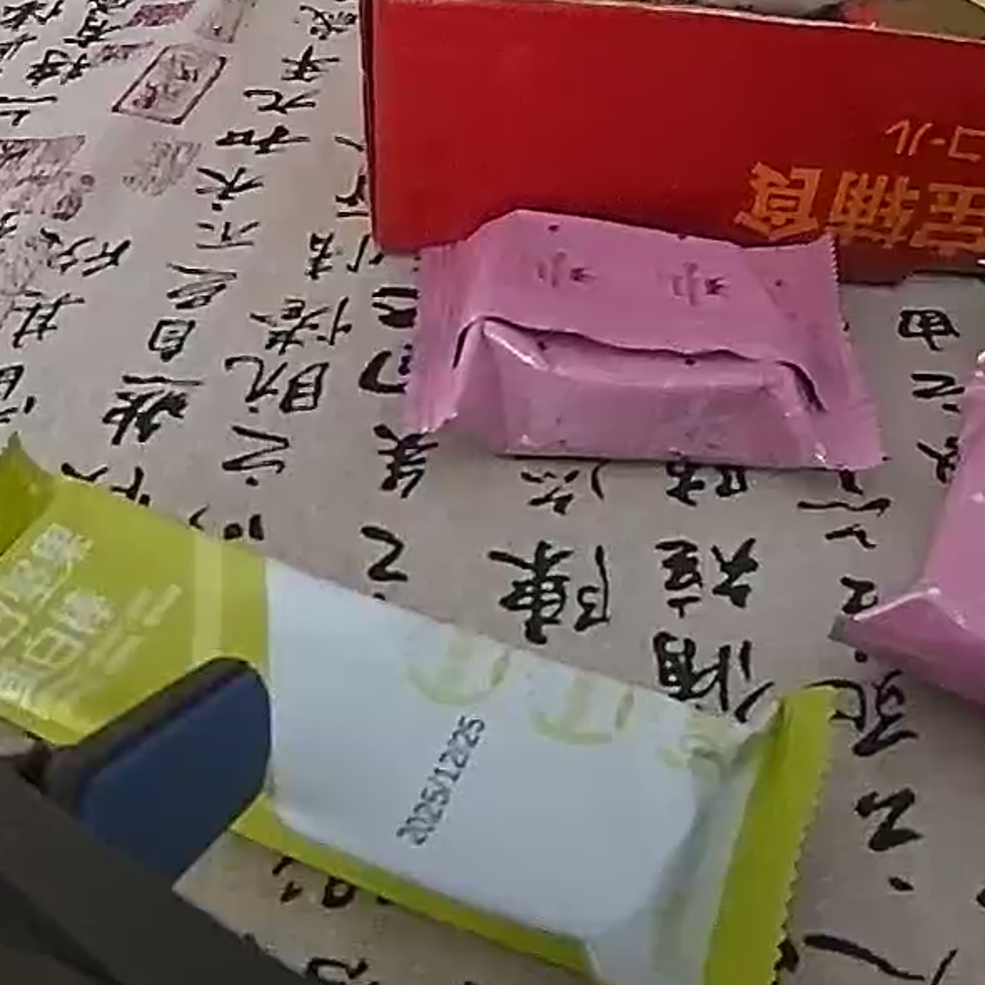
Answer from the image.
Measured end to end, the pink packet at (568, 334) is approximately 0.089 m.
Looking at the box at (929, 146) and the pink packet at (568, 334), the one further back is the box.
